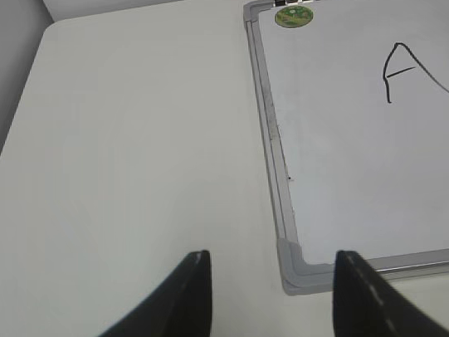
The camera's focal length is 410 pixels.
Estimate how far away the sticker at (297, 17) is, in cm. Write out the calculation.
Real span: about 5.4 cm
Opposite edges: (275, 17), (312, 17)
Span in pixels = 312 - 275 = 37 px
Distance from the camera = focal length * real span / span in pixels = 410 * 5.4 / 37 = 59.8 cm
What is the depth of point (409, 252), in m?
0.35
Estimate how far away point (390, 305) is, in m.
0.09
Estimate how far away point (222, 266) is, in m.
0.37
